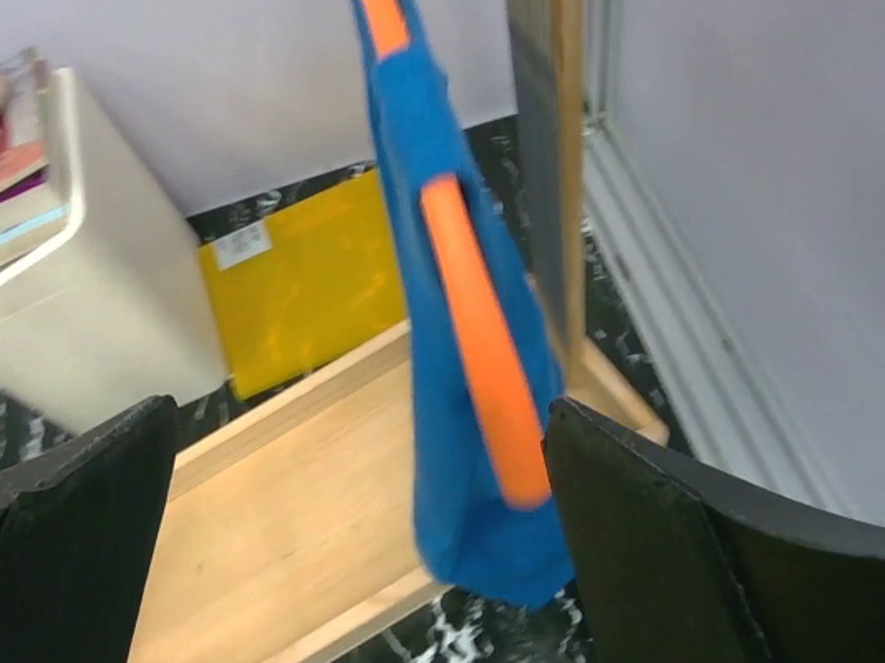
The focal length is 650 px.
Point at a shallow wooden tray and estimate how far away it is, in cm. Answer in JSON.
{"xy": [285, 561], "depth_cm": 62.0}
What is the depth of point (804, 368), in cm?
55.5
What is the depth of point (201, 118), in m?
0.806
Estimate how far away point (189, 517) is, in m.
0.671
